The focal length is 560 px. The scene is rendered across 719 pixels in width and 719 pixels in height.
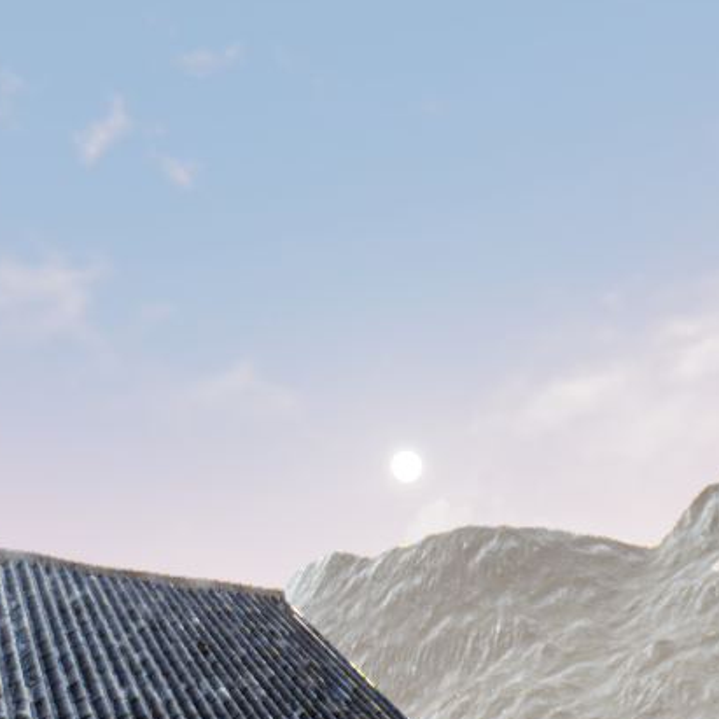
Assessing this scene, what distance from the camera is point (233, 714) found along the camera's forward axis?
6.53 meters

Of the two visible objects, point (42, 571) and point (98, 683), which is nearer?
point (98, 683)

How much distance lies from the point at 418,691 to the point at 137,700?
88481 millimetres

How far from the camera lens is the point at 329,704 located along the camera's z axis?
24.9 feet

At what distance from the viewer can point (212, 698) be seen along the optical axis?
6604mm

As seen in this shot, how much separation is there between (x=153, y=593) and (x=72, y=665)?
8.41ft

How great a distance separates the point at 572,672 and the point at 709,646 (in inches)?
582

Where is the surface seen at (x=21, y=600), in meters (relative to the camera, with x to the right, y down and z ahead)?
(-4.01, 2.78, 6.81)

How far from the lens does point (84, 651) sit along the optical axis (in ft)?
20.8

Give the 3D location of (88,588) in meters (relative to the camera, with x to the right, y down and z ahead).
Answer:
(-3.68, 3.00, 7.78)

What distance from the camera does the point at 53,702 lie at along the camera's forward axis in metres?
5.50

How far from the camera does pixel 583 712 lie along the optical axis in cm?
5659

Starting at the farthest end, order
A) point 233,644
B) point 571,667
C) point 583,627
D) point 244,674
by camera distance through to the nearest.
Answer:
point 583,627 → point 571,667 → point 233,644 → point 244,674

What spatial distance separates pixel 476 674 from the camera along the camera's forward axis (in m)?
80.4

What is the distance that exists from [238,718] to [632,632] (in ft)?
264

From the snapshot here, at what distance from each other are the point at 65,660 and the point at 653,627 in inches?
3163

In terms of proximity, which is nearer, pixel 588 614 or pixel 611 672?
pixel 611 672

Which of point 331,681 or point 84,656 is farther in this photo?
point 331,681

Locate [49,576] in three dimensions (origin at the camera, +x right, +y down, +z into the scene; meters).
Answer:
(-4.18, 2.83, 7.70)

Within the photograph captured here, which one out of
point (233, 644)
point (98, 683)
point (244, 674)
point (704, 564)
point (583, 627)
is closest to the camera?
point (98, 683)

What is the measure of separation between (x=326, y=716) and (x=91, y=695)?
2851 mm

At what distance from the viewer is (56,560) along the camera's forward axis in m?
8.08

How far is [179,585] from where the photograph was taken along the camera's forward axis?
30.3 ft
